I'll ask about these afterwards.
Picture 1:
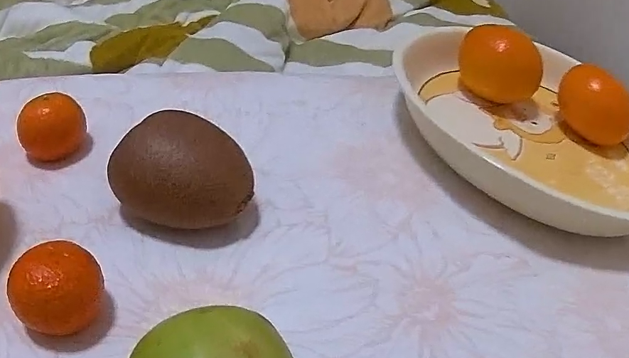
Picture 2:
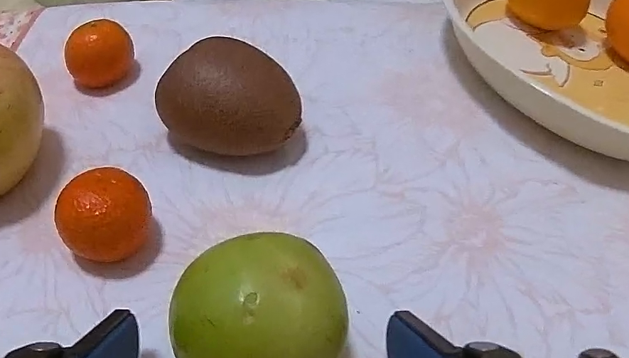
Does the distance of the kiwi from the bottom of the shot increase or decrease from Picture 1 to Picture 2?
increase
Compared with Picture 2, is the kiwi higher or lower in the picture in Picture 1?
lower
